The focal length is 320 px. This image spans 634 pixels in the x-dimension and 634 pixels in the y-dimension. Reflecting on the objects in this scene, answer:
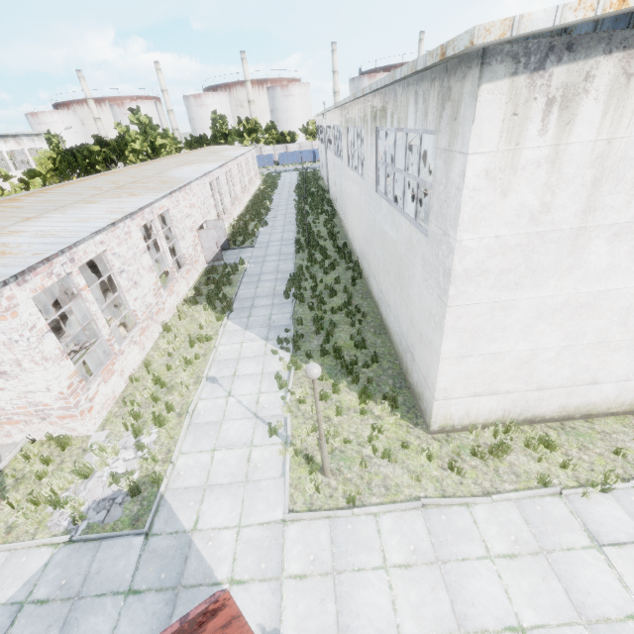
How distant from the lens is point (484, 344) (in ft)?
22.7

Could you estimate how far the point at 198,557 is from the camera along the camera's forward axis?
21.4 ft

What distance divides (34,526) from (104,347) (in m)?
6.20

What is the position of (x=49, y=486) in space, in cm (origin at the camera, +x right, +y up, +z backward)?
(-660, -419, -781)

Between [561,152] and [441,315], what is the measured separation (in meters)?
3.32

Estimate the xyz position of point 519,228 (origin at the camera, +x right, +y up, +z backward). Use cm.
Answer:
(358, 157, -560)

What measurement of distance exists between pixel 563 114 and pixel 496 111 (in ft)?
3.37

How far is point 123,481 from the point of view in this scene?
8086 millimetres

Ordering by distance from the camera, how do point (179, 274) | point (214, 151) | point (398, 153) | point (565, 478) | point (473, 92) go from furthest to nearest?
1. point (214, 151)
2. point (398, 153)
3. point (179, 274)
4. point (565, 478)
5. point (473, 92)

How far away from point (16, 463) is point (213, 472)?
5.87m

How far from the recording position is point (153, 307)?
1374 cm

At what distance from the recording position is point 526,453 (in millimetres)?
7746

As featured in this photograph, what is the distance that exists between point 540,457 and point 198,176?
22.3 m

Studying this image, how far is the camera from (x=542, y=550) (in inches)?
239

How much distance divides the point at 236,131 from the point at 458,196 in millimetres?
81351

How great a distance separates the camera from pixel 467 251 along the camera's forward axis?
19.0ft

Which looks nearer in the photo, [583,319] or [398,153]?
[583,319]

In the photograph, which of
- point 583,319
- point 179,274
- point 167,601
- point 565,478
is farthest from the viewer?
point 179,274

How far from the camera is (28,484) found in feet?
27.2

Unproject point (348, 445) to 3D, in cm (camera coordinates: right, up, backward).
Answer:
(81, -335, -827)

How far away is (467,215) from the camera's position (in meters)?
5.44

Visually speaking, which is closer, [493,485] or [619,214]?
[619,214]

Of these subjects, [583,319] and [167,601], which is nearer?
[167,601]
